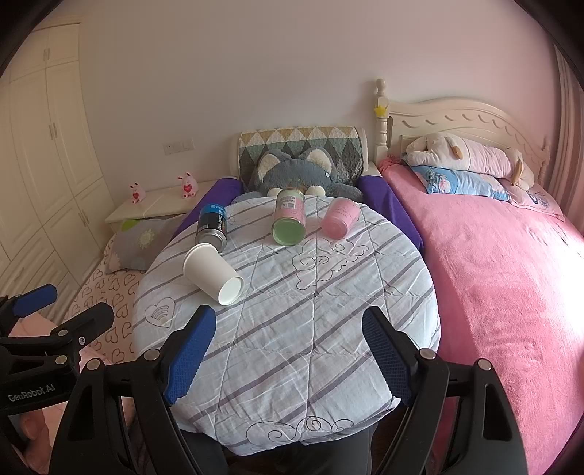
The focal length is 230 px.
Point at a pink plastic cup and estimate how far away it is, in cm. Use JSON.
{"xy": [341, 215], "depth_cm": 41.3}
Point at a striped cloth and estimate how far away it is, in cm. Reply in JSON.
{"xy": [288, 370], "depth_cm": 24.6}
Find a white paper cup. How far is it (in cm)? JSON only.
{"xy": [205, 268], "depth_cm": 32.6}
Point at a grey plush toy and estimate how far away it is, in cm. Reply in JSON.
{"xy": [313, 172], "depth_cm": 99.7}
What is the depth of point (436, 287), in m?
0.563
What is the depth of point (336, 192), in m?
0.968
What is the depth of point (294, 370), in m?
0.245
